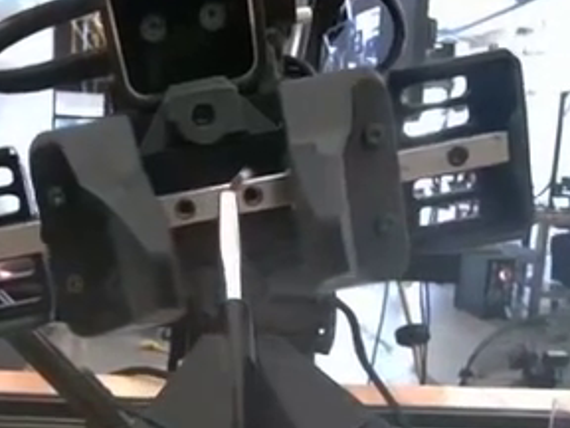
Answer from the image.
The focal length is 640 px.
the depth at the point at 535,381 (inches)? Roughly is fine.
Roughly 103in from the viewpoint.
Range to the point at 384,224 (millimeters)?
184mm, roughly.
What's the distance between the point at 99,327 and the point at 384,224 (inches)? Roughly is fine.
That's roughly 3in.
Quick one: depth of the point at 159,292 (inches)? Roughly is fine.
About 6in from the camera.
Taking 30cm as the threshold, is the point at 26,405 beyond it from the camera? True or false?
True
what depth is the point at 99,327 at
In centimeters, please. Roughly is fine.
That's 17cm.
